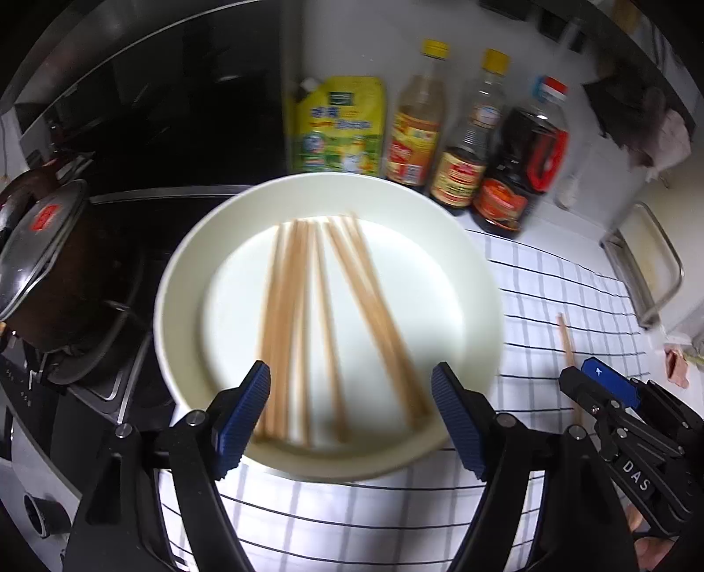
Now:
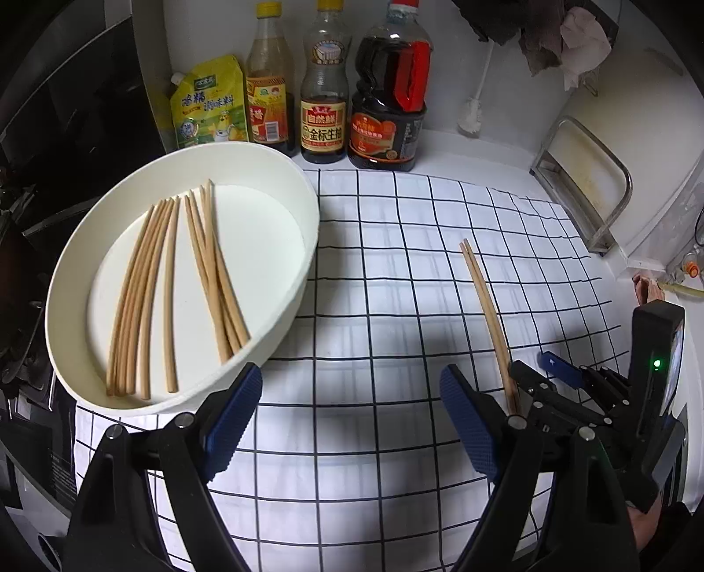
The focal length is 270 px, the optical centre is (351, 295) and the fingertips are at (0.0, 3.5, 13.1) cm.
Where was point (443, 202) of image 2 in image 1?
[548, 276]
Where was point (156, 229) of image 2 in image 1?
[296, 249]
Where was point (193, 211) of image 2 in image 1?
[340, 241]
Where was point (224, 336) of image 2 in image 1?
[402, 387]
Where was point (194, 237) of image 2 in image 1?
[345, 269]
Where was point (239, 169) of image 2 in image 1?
[391, 211]
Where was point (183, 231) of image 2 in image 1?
[330, 259]
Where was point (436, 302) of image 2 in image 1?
[542, 367]
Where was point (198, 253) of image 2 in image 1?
[354, 287]
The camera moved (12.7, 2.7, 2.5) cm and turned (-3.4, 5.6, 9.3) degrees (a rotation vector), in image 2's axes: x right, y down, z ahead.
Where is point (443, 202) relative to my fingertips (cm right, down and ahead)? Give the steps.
Same point in image 1: (548, 276)
Lens distortion: too large to triangulate
Depth by eye ~ 31.1 cm
Right of the camera ~ 11.6 cm
Down from the camera ~ -11.7 cm
From the fingertips = (right, down, depth) - fingertips = (11.6, -11.7, 31.1) - (0.0, 3.5, 13.1) = (11.6, -15.2, 18.0) cm
Is that point where the fingertips would close? no
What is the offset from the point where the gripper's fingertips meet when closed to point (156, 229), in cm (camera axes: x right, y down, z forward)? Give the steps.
Same point in image 1: (296, 249)
Lens distortion: too large to triangulate
Depth by eye ~ 24.0 cm
Right of the camera ~ -22.0 cm
Down from the camera ~ -7.5 cm
From the fingertips = (right, down, depth) - fingertips = (-22.0, -7.5, 24.0) - (0.0, 3.5, 13.1) = (-22.0, -11.0, 10.9) cm
Is that point where the fingertips would close? no
